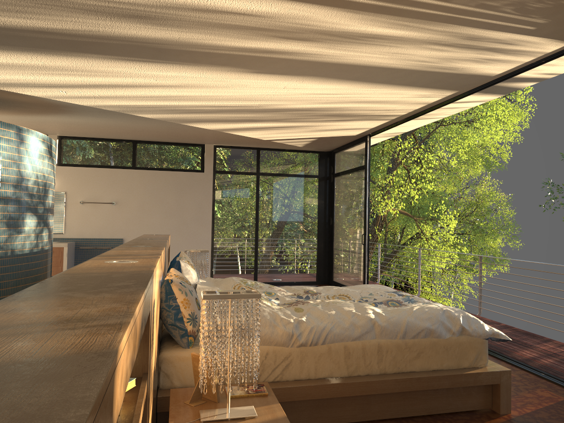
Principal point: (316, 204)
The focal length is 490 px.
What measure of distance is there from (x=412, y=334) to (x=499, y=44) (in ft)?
6.51

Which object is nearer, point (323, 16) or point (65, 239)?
point (323, 16)

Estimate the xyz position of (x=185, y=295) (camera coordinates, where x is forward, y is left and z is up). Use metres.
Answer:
(2.71, 0.73, -0.51)

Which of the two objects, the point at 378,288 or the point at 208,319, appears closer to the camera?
the point at 208,319

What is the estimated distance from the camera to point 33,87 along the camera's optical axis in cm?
286

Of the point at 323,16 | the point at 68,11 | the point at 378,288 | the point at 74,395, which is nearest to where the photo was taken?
the point at 74,395

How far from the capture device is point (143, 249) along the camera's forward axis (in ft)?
10.1

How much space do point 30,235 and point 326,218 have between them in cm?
630

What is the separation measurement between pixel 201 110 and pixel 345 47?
1686 millimetres

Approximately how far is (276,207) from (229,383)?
22.7ft

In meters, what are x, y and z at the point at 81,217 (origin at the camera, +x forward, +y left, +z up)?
(7.87, 3.80, -0.21)

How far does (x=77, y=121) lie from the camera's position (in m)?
4.84

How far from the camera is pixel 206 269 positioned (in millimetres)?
4965

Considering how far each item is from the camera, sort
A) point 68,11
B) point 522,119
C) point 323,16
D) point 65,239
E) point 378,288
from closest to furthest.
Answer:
1. point 68,11
2. point 323,16
3. point 378,288
4. point 65,239
5. point 522,119

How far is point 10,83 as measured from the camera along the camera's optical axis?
273 cm

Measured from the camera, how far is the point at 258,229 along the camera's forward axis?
8.75m

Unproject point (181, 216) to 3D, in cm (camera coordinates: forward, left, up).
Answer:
(830, 230, -21)

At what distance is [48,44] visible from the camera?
87.9 inches

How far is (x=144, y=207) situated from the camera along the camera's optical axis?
26.7ft

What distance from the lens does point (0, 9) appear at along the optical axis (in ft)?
6.01

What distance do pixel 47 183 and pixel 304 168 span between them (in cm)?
590

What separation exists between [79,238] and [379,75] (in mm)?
6169

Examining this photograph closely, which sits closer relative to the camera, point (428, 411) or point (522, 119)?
point (428, 411)
